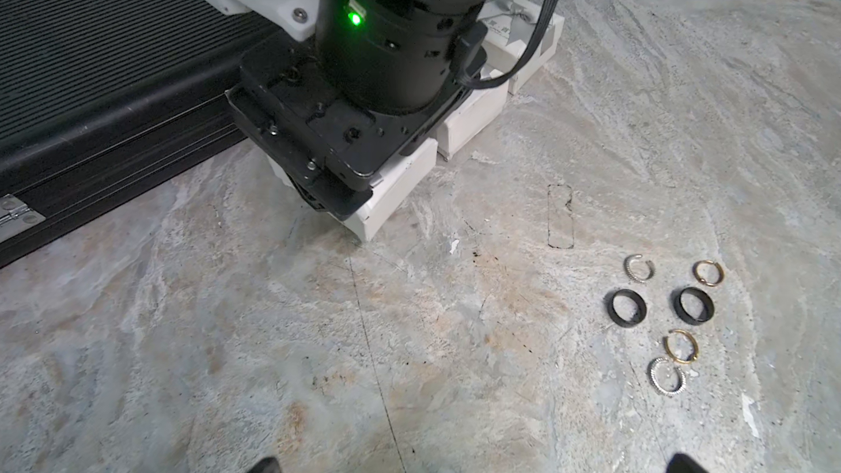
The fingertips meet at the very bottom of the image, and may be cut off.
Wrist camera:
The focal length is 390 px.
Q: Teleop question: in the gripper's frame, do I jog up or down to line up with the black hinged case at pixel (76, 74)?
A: up
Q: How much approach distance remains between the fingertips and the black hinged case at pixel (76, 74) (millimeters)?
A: 212 mm
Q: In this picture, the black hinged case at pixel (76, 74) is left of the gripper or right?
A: left
